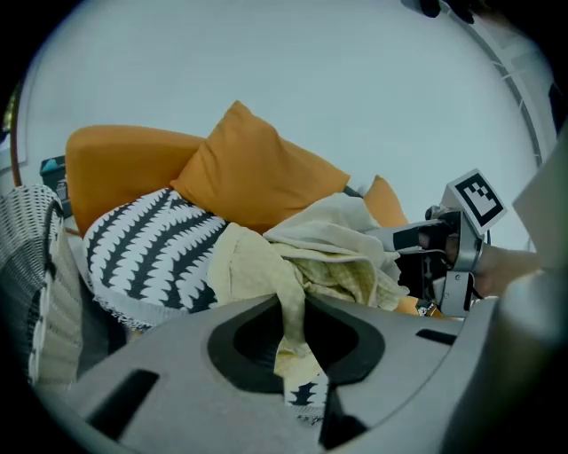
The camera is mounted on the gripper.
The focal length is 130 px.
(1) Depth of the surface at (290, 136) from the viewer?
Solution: roughly 523 millimetres
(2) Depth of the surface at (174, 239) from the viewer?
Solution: roughly 209 millimetres
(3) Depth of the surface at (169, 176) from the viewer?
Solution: roughly 291 millimetres
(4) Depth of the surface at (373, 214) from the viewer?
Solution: roughly 371 millimetres
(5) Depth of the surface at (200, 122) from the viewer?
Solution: roughly 530 millimetres
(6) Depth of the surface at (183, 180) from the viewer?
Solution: roughly 302 millimetres
